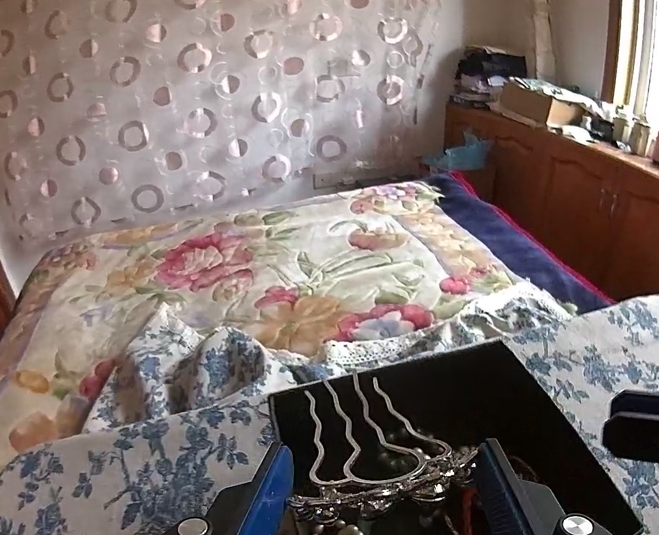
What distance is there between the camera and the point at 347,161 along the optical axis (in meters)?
2.060

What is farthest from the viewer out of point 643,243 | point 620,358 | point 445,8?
point 445,8

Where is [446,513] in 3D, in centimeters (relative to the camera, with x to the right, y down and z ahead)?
(5.4, 11.6, 15.9)

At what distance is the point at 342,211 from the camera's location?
1.243m

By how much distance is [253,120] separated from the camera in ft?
6.071

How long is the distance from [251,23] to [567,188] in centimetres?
155.3

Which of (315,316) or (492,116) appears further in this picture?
(492,116)

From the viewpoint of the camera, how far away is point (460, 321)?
654 millimetres

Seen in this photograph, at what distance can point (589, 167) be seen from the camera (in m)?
1.264

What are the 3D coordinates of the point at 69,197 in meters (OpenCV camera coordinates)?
(-1.288, -0.411, 1.682)

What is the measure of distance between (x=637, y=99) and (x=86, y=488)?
7.418ft

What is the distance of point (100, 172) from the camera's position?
1.696 meters

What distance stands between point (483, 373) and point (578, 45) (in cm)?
211.6

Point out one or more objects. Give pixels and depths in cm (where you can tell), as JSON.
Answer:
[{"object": "black jewelry box", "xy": [550, 426], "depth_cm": 15.8}, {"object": "floral quilt", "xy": [256, 276], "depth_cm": 94.8}, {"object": "silver hair comb", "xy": [373, 497]}]

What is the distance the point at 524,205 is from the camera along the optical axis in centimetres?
165.1

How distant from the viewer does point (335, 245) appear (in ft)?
3.496

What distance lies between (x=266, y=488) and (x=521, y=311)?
746mm

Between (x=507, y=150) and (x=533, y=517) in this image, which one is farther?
(x=507, y=150)
